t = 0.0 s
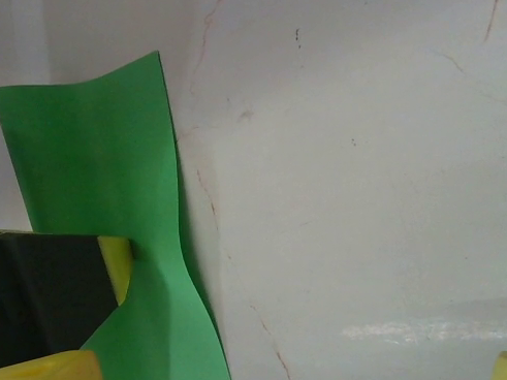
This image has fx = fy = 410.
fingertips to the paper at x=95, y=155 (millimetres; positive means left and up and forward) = [111, 7, 148]
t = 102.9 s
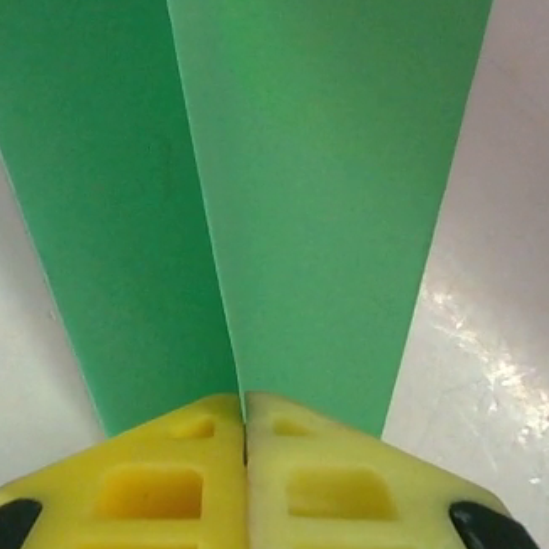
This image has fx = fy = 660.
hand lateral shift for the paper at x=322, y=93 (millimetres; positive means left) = -15
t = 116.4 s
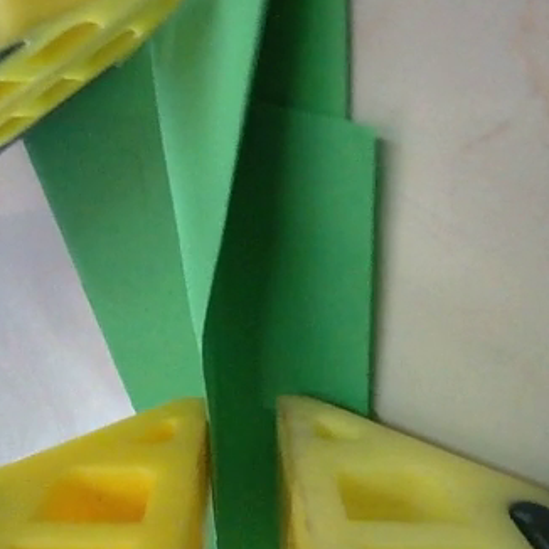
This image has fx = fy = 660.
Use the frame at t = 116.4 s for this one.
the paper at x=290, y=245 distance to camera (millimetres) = 93
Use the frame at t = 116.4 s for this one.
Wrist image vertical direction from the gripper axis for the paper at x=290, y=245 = up
